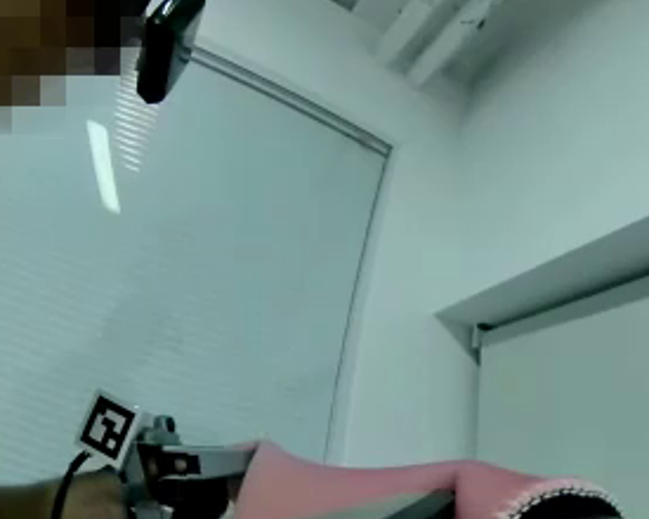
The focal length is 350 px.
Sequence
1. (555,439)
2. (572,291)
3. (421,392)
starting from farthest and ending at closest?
(421,392), (572,291), (555,439)

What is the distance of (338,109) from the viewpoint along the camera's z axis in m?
1.256

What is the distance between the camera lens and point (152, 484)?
35.9 cm

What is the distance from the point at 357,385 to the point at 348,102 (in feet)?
3.221

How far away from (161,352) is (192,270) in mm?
206

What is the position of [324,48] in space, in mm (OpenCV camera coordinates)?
(-43, -824, 1382)

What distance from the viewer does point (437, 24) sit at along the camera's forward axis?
54.06 inches

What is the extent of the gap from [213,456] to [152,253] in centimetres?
64.8

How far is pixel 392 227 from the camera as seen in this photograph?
1.149 meters

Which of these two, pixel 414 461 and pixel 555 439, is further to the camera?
pixel 414 461

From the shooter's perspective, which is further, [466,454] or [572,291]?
[466,454]

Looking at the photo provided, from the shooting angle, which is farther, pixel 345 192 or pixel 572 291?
pixel 345 192

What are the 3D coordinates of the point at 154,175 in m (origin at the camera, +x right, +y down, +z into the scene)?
(-0.449, -0.220, 0.980)

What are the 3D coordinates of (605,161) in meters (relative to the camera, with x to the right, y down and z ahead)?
(0.605, -0.252, 0.634)

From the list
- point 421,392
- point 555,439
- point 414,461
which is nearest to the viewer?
point 555,439

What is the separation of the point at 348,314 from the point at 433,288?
1.008ft

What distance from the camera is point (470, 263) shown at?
0.998 meters

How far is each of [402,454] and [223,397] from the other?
0.477 m

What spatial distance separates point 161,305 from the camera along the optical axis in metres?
0.859

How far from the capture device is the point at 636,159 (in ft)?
1.815

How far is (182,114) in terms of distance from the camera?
108.1 cm

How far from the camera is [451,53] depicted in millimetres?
1327

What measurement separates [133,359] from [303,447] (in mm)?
431
